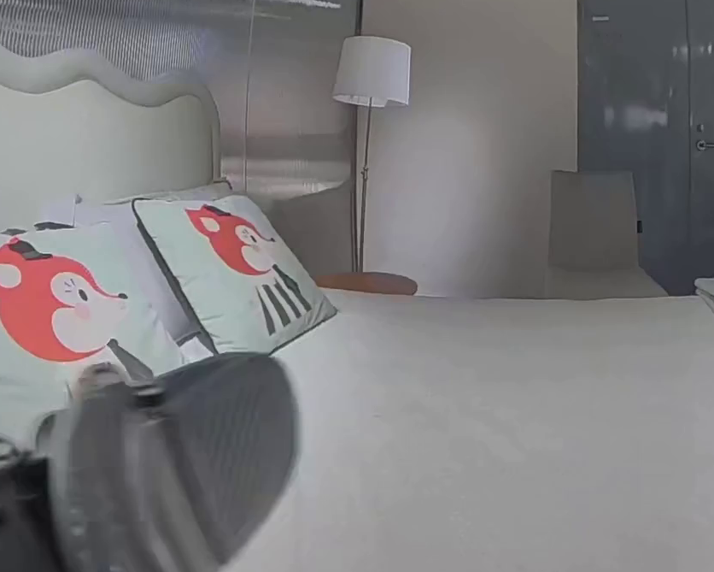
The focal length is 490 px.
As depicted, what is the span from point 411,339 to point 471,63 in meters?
2.133

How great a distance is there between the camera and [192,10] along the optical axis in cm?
144.2

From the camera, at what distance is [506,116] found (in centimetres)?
263.2

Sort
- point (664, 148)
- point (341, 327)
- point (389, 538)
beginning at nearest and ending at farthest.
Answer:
1. point (389, 538)
2. point (341, 327)
3. point (664, 148)

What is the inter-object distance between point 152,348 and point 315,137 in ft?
6.302

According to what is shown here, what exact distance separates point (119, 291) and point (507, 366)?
71.7 cm

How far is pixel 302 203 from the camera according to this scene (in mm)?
2401

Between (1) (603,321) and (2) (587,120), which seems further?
(2) (587,120)

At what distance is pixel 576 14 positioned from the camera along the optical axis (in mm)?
2322

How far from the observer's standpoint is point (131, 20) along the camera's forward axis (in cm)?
120.1

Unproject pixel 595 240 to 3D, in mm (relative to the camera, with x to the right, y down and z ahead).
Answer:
(965, -158, 1822)

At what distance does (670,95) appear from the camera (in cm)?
225.8

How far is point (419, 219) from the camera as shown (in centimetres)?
295.6

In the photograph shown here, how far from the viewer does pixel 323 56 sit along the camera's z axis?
95.50 inches

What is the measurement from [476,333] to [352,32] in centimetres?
231.2

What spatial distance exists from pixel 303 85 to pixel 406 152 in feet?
2.824

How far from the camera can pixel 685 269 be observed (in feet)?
8.285

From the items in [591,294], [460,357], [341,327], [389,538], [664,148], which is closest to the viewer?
[389,538]

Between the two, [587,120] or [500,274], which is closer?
[587,120]

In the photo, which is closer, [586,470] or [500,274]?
[586,470]

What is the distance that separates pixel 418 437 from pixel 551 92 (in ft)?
8.007

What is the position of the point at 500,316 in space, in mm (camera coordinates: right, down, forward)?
(359, 86, 1228)

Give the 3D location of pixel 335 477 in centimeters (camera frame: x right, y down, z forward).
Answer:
(-4.5, 26.4, 66.7)
